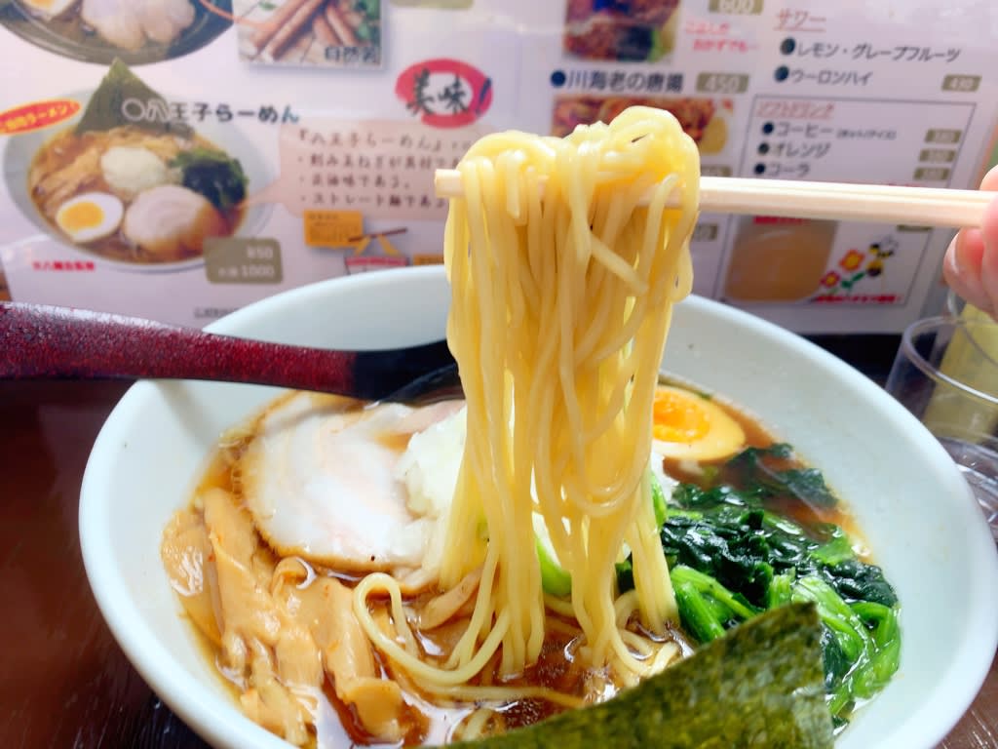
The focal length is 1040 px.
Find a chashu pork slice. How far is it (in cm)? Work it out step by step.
Location: (341, 487)
Opposite edges: (259, 422), (438, 560)
Size in pixels = √((438 − 259)² + (560 − 422)²) = 226 px
Actual size ≈ 6.9 cm
Depth = focal length × actual size ÷ size in pixels = 1040 × 6.9 ÷ 226 = 31.8 cm
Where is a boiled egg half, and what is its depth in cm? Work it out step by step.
Location: (693, 426)
Opposite edges: (654, 410), (742, 448)
Size in pixels = √((742 − 654)² + (448 − 410)²) = 96 px
Actual size ≈ 3.3 cm
Depth = focal length × actual size ÷ size in pixels = 1040 × 3.3 ÷ 96 = 35.8 cm
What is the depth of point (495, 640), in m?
0.272
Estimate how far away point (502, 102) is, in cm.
35.3
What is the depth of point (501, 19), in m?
0.335
